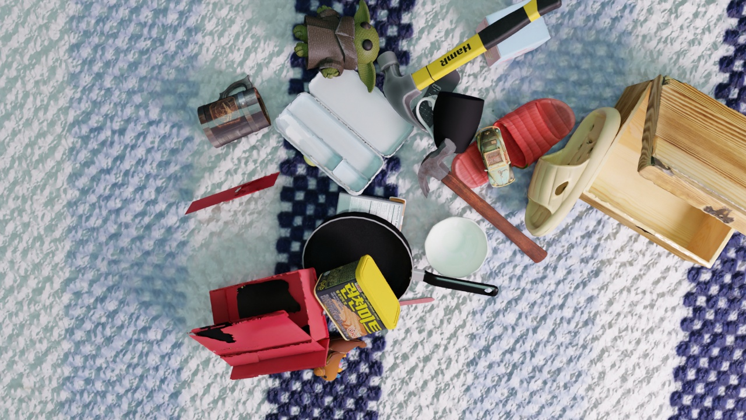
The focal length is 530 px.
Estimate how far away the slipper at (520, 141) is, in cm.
98.7
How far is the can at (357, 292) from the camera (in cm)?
95.2
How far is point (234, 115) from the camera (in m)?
0.94
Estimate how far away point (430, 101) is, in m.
1.00
